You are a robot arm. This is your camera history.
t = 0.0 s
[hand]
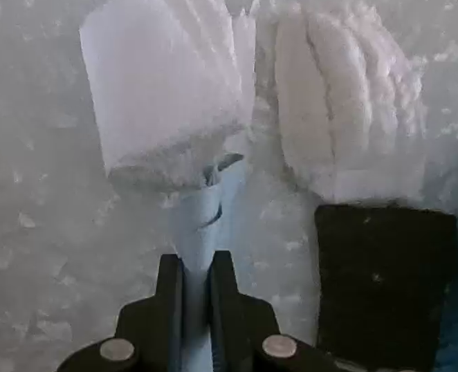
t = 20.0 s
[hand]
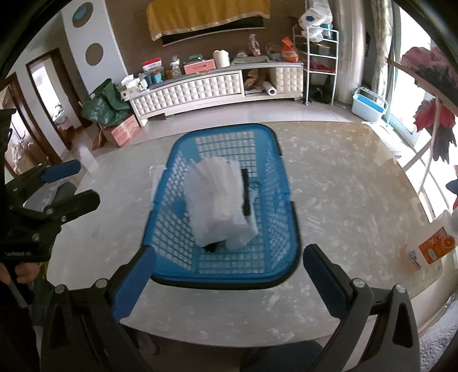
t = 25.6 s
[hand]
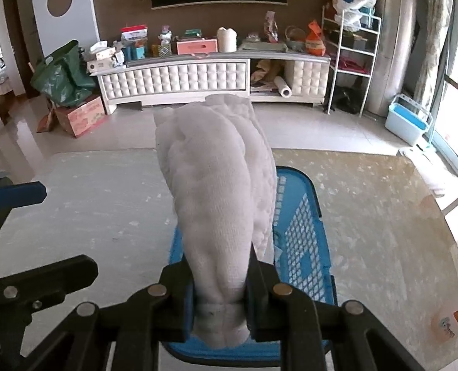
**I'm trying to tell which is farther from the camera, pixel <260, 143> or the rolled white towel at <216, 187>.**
pixel <260, 143>

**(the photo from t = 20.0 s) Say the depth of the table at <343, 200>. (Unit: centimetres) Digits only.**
30.8

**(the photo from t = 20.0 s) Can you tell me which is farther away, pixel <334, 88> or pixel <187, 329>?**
pixel <334, 88>

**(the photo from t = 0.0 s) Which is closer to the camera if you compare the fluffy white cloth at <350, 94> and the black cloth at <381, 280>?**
black cloth

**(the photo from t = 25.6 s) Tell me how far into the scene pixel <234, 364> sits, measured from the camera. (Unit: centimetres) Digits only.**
14.1

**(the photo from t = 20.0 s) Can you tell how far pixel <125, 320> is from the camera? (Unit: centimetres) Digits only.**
22.3

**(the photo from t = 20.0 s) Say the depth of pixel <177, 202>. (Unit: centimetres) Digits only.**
27.1

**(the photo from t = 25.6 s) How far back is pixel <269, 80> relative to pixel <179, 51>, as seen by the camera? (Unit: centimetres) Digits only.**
33.3

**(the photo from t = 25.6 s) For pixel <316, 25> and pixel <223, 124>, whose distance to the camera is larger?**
pixel <316, 25>

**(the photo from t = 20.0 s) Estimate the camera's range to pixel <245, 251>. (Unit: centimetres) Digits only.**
28.1

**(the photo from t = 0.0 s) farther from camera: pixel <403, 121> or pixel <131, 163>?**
pixel <403, 121>

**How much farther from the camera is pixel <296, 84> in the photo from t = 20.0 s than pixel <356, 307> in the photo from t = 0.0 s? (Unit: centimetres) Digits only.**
111.0

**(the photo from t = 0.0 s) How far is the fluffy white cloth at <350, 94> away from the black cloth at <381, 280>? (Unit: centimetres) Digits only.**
10.4

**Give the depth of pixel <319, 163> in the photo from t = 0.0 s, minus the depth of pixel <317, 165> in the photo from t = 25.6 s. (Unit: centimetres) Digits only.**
-27.8

